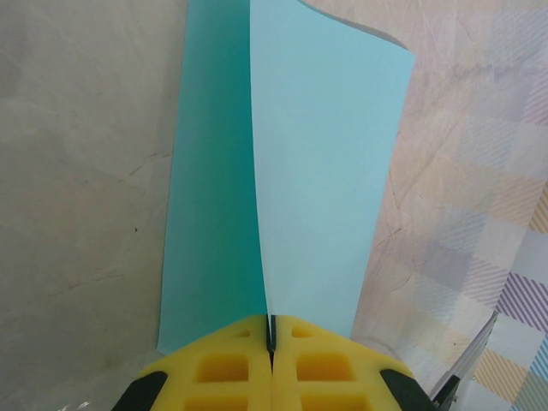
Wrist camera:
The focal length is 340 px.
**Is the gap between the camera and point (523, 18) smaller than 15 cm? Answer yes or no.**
no

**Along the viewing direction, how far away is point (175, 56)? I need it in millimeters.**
70

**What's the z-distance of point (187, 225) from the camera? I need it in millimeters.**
85

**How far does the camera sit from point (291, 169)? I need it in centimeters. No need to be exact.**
10

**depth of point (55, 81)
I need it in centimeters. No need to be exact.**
6

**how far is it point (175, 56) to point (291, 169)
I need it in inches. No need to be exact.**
2

